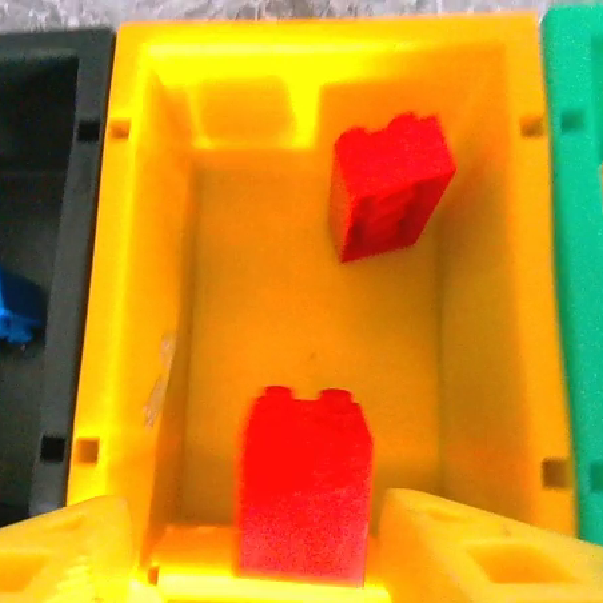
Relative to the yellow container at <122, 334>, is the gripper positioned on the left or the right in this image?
right
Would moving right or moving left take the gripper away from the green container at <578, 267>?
left
